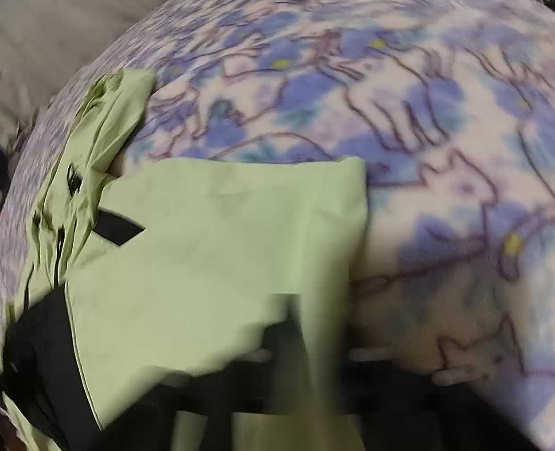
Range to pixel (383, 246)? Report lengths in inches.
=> The camera is 4.5 inches from pixel (383, 246).
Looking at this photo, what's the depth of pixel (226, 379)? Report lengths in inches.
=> 2.8 inches.
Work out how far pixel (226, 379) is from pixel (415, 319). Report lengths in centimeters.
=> It's about 7.8 centimeters.
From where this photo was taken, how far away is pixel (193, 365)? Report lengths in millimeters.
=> That's 124 millimeters.
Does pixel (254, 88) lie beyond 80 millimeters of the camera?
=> Yes.
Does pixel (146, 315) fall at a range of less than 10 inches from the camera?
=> Yes.
